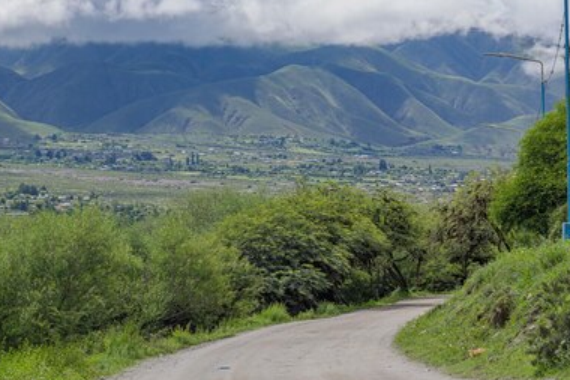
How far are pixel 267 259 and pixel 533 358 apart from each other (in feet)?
137

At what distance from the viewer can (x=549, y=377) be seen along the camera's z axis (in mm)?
17989

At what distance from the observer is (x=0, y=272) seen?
35.1 metres

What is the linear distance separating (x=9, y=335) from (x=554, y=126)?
27.1 meters

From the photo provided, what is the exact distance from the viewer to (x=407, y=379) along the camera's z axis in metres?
20.8

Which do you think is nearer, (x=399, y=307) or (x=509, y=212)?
(x=509, y=212)

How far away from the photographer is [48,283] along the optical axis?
36.8 m

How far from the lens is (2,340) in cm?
3470

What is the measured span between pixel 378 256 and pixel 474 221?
971 cm

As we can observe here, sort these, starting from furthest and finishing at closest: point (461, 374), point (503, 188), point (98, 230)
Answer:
point (503, 188), point (98, 230), point (461, 374)

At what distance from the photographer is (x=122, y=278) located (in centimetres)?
4066

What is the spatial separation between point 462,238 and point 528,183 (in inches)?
1017

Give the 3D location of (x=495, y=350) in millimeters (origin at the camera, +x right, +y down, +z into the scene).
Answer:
(5121, 3916, 22171)

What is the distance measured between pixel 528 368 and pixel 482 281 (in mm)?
12351

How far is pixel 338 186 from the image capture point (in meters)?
78.5

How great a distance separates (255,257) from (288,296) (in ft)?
11.7

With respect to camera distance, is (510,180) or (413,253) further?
(413,253)

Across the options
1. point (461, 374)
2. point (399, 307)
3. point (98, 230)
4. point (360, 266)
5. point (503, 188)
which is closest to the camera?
point (461, 374)

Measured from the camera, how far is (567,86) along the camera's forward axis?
28.3 meters

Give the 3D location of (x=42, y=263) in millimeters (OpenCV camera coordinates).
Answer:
(-10365, 3154, 37315)

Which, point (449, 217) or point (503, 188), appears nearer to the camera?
point (503, 188)

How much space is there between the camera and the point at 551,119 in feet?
146

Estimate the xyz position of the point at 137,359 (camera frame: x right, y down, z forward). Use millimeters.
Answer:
(-5254, 6034, 31286)
